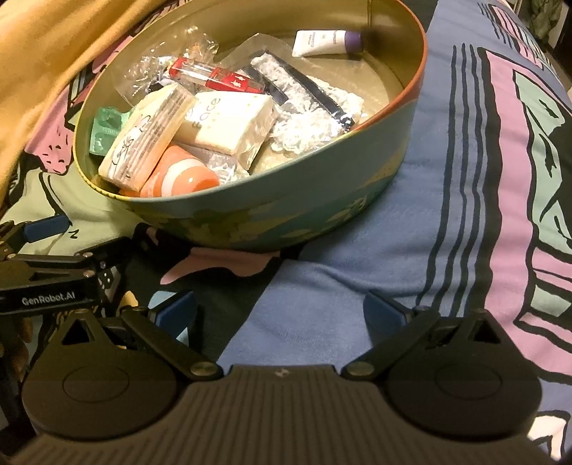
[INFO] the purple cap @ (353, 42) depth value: 205 mm
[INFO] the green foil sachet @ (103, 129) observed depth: 180 mm
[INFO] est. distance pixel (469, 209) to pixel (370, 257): 81 mm
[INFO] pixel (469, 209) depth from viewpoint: 149 mm
